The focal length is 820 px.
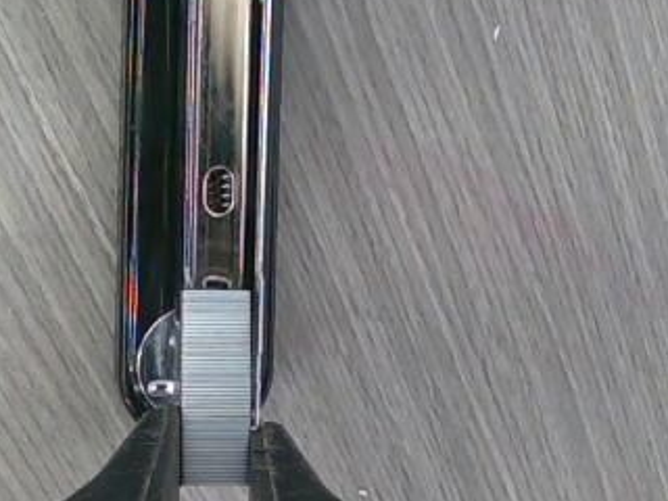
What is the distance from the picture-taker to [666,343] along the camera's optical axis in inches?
9.20

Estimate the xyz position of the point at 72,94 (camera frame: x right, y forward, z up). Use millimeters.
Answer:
(-57, 175, 34)

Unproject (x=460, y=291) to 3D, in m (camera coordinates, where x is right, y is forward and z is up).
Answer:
(0.031, 0.211, -0.011)

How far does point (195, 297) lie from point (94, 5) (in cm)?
7.5

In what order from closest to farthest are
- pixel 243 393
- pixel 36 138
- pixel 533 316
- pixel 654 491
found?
pixel 243 393, pixel 36 138, pixel 533 316, pixel 654 491

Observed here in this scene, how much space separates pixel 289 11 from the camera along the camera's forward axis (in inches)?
7.40

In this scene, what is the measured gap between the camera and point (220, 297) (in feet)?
0.458

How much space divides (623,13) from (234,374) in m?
0.139

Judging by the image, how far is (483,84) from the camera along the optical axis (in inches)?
8.09

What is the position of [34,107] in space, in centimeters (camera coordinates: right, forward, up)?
(-6.4, 17.2, 3.1)

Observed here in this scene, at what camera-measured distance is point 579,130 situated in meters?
0.216

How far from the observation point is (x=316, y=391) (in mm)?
202

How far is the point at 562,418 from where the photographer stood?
0.743 ft

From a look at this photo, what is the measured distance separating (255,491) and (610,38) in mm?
158

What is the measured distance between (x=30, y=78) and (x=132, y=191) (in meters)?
0.033

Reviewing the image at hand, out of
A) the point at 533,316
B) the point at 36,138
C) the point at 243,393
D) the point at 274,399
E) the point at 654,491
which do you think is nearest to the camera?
the point at 243,393

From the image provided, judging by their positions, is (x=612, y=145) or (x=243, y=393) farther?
(x=612, y=145)

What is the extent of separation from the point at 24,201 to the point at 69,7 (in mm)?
42

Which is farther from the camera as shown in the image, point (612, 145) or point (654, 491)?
point (654, 491)

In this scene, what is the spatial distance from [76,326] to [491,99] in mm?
113

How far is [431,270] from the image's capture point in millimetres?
208

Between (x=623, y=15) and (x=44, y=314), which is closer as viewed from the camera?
(x=44, y=314)

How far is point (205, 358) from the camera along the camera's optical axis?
138mm
